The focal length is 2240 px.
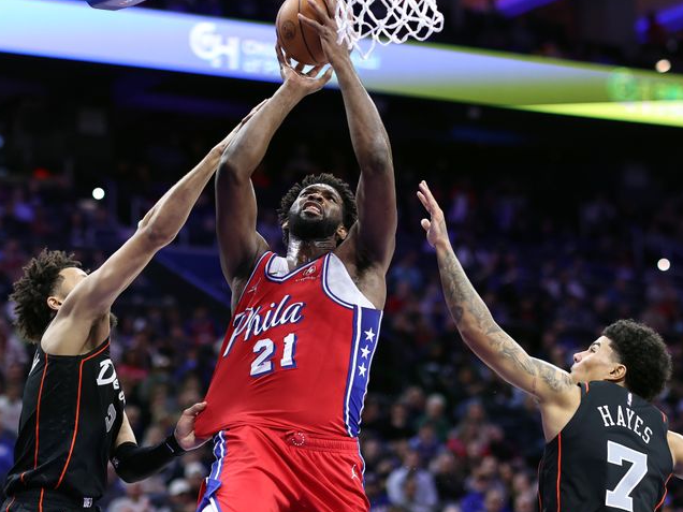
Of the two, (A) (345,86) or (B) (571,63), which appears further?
(B) (571,63)

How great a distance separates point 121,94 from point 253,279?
29973 millimetres

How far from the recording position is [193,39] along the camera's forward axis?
30.8 meters

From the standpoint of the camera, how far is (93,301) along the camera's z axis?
8.17 metres

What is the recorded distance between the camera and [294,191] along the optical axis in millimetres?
9345

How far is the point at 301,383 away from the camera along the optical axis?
7.87m

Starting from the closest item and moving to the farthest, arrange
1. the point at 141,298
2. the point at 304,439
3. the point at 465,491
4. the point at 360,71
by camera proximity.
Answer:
the point at 304,439 < the point at 465,491 < the point at 141,298 < the point at 360,71

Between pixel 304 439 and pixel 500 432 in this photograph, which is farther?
pixel 500 432

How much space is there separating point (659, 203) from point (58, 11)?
60.8 feet

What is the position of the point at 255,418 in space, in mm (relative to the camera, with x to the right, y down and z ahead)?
(-301, 564, 7805)

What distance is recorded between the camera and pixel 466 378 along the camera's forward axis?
82.0ft

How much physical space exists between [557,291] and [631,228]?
8.09 meters

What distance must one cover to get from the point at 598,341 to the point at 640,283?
2701cm

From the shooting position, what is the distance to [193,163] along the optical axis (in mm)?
39827

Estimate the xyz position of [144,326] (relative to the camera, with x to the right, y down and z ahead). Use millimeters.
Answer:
(-2096, 754, 23850)

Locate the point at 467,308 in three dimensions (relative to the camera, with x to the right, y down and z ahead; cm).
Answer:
(46, 19, 822)

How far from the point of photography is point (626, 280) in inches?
1394

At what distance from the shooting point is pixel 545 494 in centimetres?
796

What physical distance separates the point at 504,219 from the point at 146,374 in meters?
18.5

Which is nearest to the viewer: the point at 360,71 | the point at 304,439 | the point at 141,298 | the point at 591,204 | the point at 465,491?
the point at 304,439

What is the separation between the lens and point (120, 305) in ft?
86.9

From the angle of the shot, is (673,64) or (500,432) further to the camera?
(673,64)

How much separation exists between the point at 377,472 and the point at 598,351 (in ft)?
38.1
